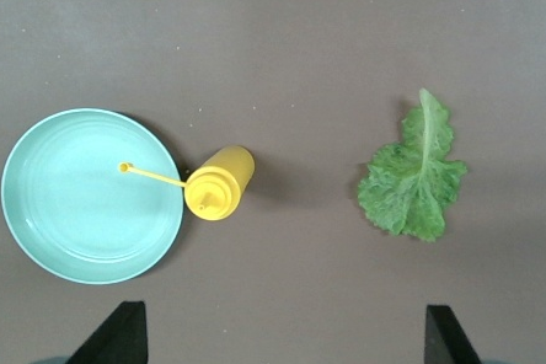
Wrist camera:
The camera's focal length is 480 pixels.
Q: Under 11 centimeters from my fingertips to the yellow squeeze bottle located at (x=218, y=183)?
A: no
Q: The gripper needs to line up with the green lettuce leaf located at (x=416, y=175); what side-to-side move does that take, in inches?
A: right: 4.7 inches
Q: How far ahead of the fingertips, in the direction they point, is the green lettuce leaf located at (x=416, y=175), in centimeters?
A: 36.5 centimeters
